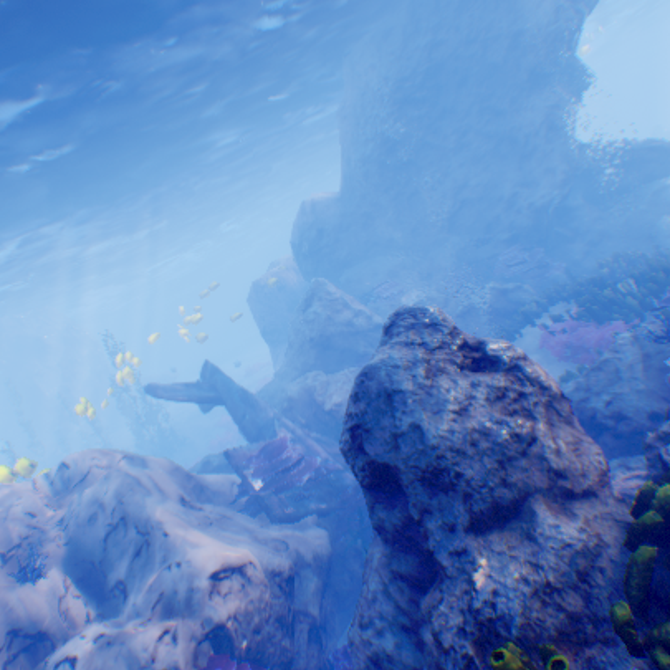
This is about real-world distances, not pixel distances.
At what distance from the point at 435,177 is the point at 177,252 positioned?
36.5m

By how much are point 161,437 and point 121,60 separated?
2344cm

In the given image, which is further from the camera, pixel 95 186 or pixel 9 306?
pixel 9 306

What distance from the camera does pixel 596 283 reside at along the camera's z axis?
46.2ft

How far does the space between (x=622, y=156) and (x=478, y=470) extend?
18.9 metres

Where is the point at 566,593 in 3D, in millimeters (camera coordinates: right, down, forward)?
(1615, 1815, 4088)

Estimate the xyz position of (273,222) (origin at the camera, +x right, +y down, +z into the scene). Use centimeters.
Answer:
(-800, -1444, 6586)

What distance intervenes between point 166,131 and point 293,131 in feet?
34.3

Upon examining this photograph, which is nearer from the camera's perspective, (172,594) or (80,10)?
(172,594)

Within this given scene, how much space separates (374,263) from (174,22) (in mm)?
12685

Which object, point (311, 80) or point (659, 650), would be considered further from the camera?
point (311, 80)

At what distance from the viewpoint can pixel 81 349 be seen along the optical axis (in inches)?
1787

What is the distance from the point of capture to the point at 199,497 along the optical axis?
12.3 meters

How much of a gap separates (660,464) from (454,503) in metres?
2.09

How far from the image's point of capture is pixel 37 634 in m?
7.71

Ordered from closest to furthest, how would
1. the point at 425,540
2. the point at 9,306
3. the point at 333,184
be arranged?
the point at 425,540 < the point at 9,306 < the point at 333,184

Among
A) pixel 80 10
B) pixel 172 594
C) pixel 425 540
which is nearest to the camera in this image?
pixel 425 540

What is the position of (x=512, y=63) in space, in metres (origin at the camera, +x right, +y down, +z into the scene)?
(6.02, -9.43, 18.44)

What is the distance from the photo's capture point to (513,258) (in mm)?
18505

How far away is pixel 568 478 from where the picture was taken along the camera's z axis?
4.76 meters

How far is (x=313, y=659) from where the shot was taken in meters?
8.59

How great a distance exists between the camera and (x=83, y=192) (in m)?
21.3

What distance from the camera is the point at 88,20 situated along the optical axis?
10.8m
